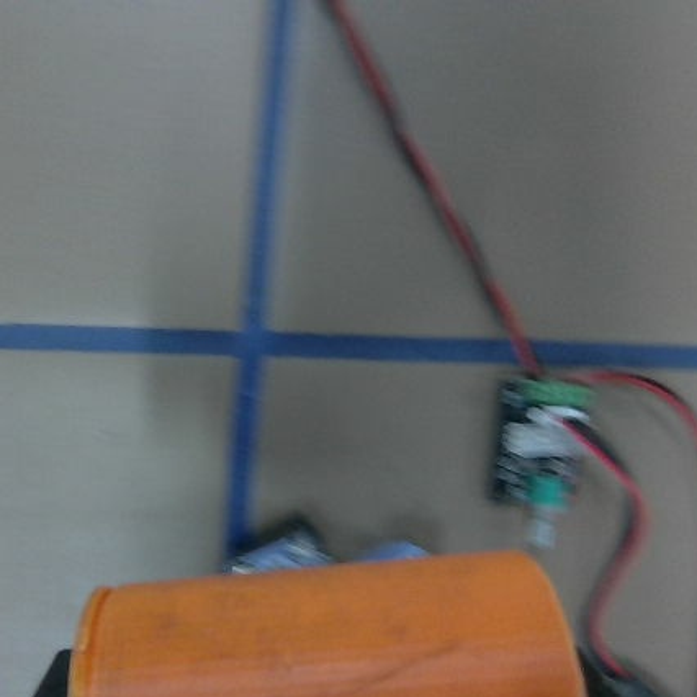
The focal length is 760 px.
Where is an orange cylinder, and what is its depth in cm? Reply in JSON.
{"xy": [429, 671], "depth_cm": 11.5}
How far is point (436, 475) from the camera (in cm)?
30.1
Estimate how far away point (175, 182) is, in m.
0.285
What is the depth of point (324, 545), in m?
0.301
